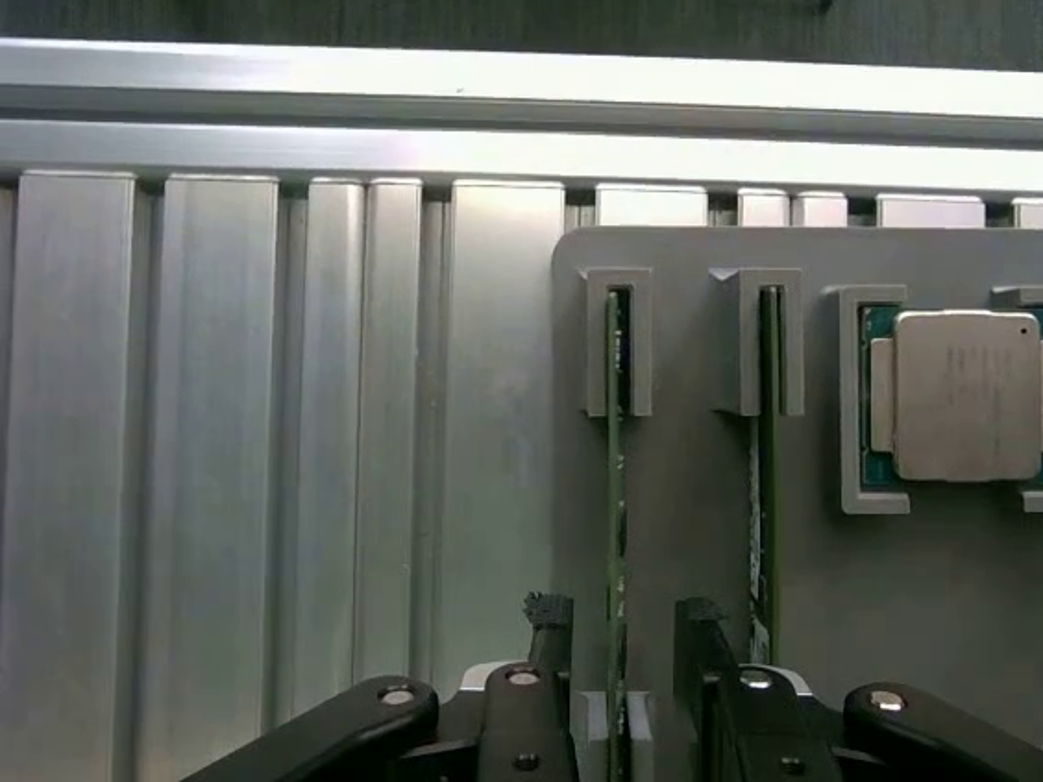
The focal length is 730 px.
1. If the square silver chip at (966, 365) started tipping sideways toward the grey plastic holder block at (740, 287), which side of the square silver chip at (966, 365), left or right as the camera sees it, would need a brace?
left
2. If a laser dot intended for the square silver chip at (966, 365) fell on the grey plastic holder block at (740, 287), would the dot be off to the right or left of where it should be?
left
